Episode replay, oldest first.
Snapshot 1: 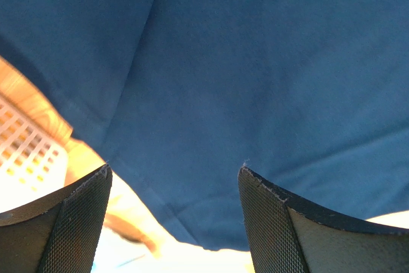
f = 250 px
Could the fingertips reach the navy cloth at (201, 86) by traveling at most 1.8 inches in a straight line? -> no
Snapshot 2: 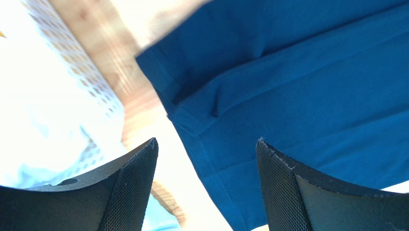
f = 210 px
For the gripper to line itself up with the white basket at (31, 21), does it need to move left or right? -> left
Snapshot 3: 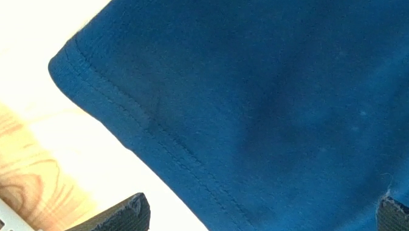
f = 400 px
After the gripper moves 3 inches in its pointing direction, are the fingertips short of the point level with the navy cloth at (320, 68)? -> no
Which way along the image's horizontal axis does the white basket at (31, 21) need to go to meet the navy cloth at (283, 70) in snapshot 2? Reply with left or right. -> right
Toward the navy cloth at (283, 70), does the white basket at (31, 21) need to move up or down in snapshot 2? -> down
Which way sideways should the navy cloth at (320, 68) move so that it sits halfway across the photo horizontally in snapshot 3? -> left
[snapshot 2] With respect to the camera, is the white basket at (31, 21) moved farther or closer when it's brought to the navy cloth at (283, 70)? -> farther
